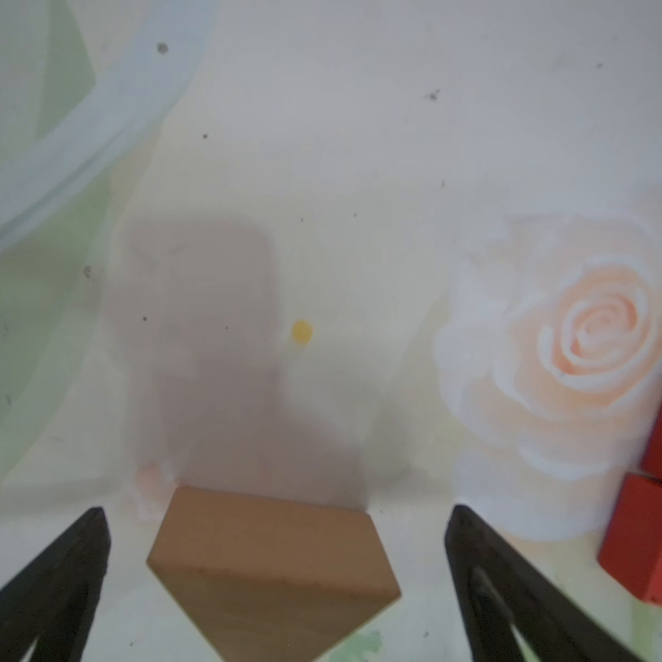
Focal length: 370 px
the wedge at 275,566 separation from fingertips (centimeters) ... 0.9
